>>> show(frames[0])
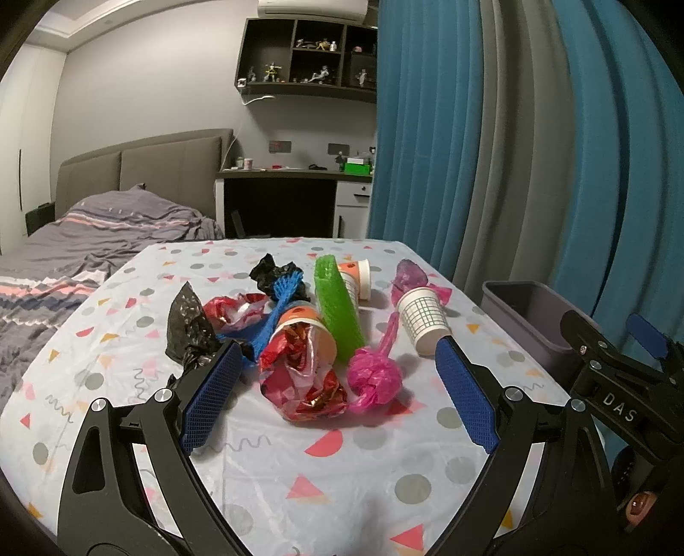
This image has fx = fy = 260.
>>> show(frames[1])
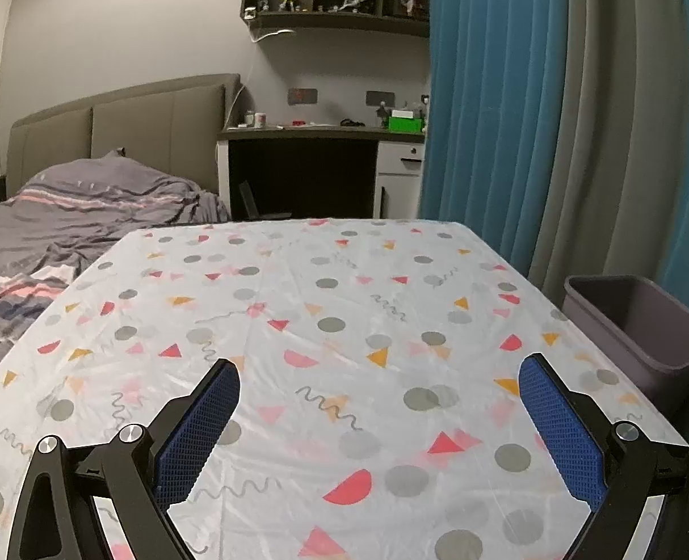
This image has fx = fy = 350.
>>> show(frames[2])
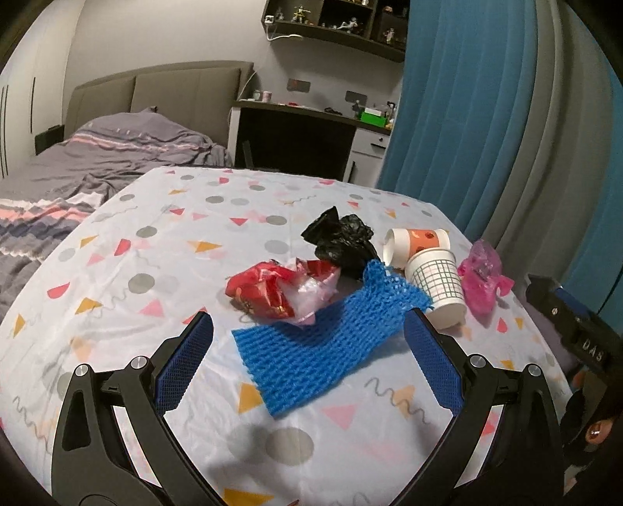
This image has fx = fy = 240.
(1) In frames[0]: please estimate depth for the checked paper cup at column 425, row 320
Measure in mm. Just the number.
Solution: 320
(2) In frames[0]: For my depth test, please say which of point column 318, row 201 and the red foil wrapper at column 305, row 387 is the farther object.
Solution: point column 318, row 201
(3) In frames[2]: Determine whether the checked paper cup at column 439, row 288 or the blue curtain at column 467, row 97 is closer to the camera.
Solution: checked paper cup
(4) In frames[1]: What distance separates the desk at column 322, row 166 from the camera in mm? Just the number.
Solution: 1672
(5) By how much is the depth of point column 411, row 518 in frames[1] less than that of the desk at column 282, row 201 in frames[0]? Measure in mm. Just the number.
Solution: 1494
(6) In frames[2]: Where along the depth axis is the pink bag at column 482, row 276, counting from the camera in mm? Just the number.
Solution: 249
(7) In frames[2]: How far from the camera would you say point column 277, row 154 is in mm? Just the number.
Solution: 1543
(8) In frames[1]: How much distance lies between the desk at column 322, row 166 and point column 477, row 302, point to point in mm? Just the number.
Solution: 1379
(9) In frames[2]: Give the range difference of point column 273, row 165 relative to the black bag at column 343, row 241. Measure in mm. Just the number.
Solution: 1336
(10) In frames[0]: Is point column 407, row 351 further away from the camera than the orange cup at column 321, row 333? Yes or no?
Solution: Yes
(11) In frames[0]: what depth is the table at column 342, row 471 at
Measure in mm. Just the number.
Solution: 176
